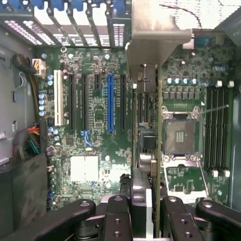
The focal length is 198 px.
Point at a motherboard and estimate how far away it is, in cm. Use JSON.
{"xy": [92, 161], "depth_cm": 32.3}
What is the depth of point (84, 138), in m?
0.32
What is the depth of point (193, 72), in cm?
32.6
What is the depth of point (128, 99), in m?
0.32
